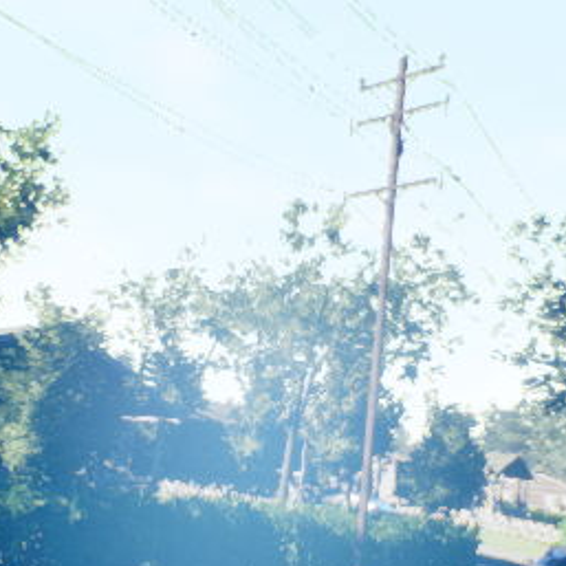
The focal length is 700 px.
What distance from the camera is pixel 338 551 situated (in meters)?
16.4

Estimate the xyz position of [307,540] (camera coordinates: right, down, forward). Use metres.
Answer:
(0.56, 6.10, 15.73)

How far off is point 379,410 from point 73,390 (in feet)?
51.5

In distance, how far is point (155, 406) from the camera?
2497 cm

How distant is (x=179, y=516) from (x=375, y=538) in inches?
298

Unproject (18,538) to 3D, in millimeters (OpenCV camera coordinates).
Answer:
(-3880, 3815, 9878)

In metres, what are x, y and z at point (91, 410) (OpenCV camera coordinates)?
(-4.45, 3.10, 16.02)

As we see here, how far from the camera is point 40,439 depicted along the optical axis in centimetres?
1564

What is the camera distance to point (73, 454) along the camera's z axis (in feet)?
53.9

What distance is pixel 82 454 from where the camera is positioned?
16190mm

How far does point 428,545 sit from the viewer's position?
20.3 meters

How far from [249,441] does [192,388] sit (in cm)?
569

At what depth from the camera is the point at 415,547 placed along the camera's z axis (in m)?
19.3

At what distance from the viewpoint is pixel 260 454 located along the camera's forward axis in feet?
104

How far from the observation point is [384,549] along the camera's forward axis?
18.8 metres
